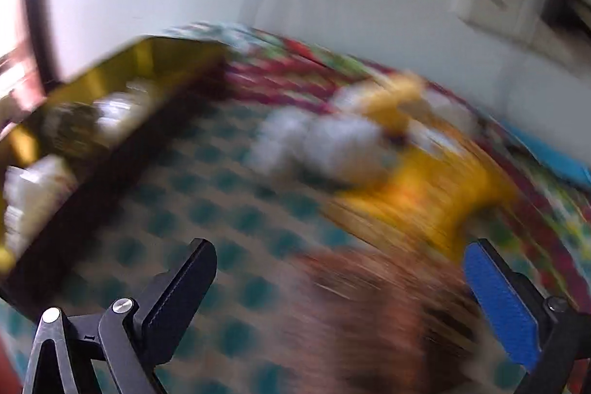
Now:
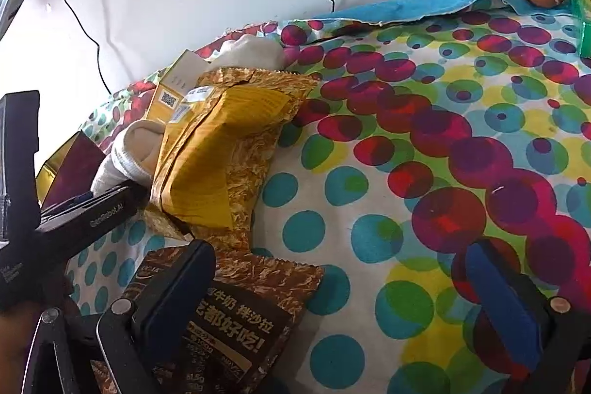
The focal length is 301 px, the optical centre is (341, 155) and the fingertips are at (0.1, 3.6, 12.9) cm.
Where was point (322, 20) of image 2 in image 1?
[508, 130]
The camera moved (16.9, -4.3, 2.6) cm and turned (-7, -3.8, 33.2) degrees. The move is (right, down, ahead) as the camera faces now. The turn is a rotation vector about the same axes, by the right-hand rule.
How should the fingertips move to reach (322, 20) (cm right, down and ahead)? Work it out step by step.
In image 1: (508, 130)
Lens distortion: too large to triangulate
Depth by eye ≈ 25.6 cm
Right of the camera ≈ -1.7 cm
Down from the camera ≈ -12.5 cm
Offset = (right, down, depth) - fingertips = (-1.7, -12.5, 25.6) - (0.1, 3.6, 12.9) = (-1.8, -16.1, 12.7) cm
Between the fingers? no
